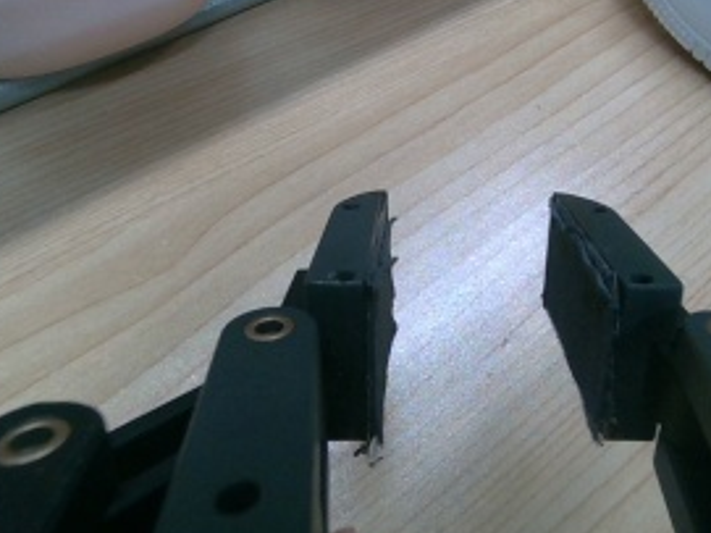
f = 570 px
Report the point-to-point distance between point (541, 277) and point (402, 53). Use millimetres. Just the number. -> 94
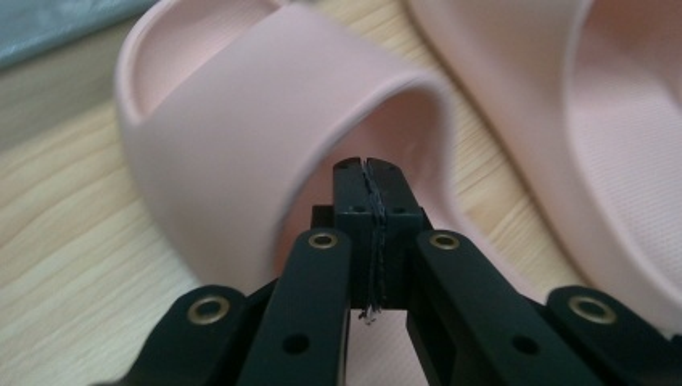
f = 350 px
Report the point-to-point distance between point (2, 250) and point (314, 97). Use millimetres. Just the number. -> 146
